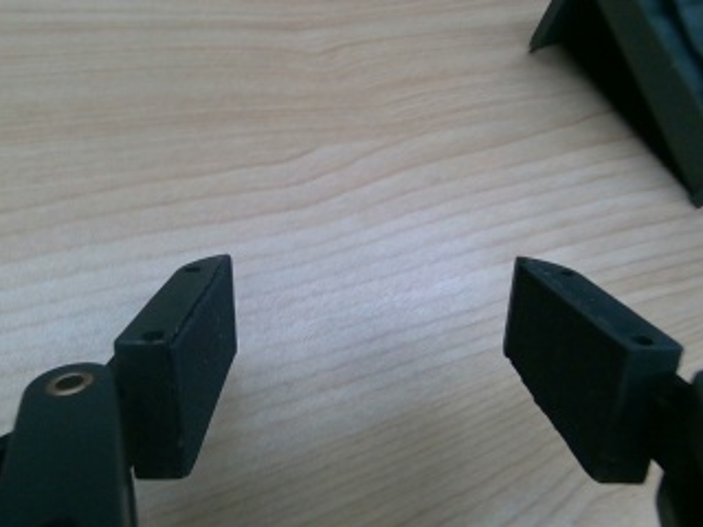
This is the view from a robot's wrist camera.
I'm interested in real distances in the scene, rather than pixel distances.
Now find how far the point at (409, 385) is from the point at (280, 427). -> 0.035 metres
Now find how far the point at (517, 40) is from the point at (249, 71). -> 0.121 metres
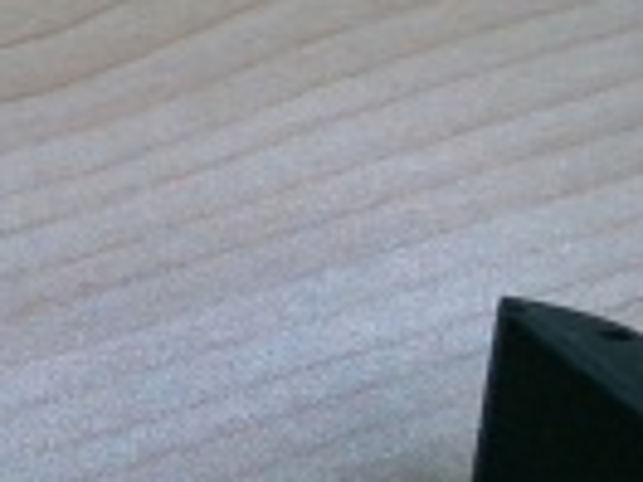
Now find how far the point at (65, 167) is from the point at (260, 328). -> 0.031 metres
Now find how far the point at (533, 260) is from the point at (182, 474). -> 0.051 metres
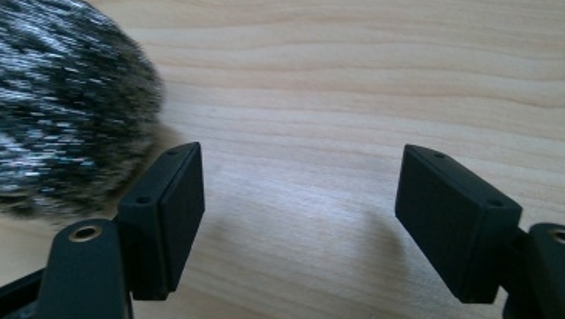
Now find how far the point at (533, 190) is from the point at (314, 308). -> 0.089 metres
Now find how far the point at (286, 2) is from the point at (199, 196). -> 0.121 metres
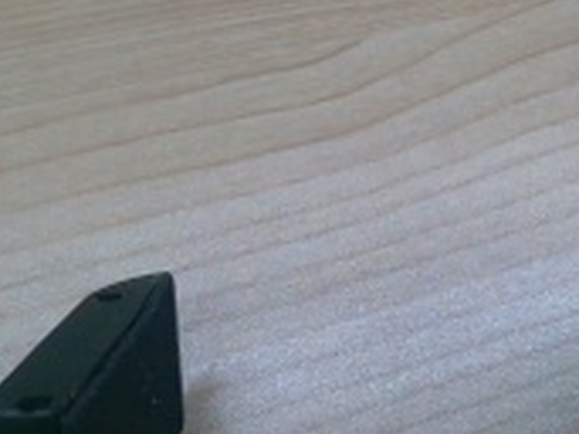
Now find how far the point at (143, 371) is from the point at (343, 110). -> 0.074 metres
Now find how far the point at (428, 52) is from the point at (357, 28). -> 0.015 metres
